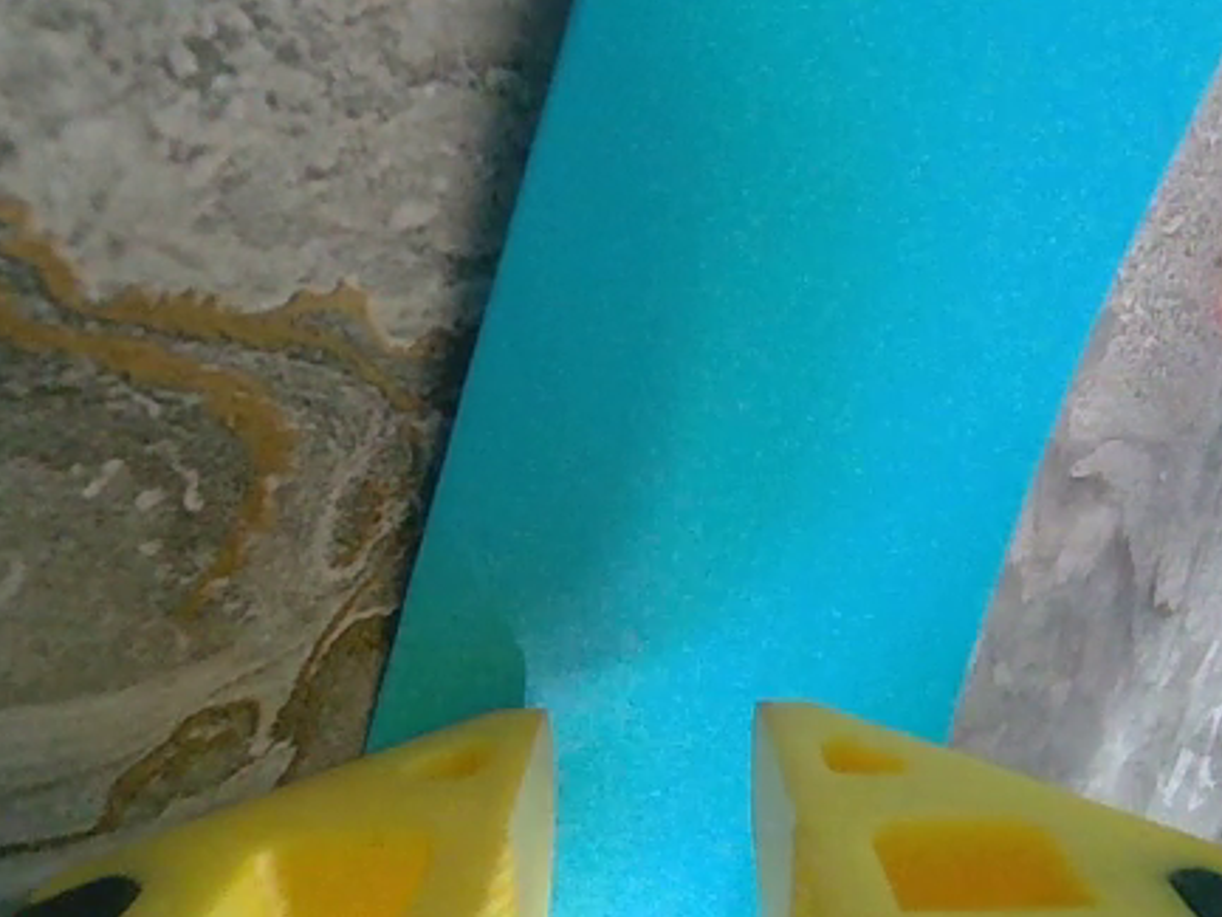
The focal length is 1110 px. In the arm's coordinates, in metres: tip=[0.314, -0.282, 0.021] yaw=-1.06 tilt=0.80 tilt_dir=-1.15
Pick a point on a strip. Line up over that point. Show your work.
Strip: at (842, 235)
Going straight down, the gripper lands at: (604, 733)
Gap right in the image ≈ 0.027 m
Gap up in the image ≈ 0.039 m
Image right, in the arm's axes = (cos(yaw), sin(yaw)) = (cos(-1.06), sin(-1.06)) = (0.489, -0.872)
Image up, in the arm's axes = (-sin(yaw), cos(yaw)) = (0.872, 0.489)
Move = gap right × image right + gap up × image up = 0.027 × (0.489, -0.872) + 0.039 × (0.872, 0.489) = (0.047, -0.004) m
Target = tip + move = (0.314, -0.282) + (0.047, -0.004) = (0.361, -0.286) m
Distance to move = √(0.047² + (-0.004)²) = 0.047 m
Lined up before the move (within 0.02 m)? 0.047 ≥ 0.02, so no
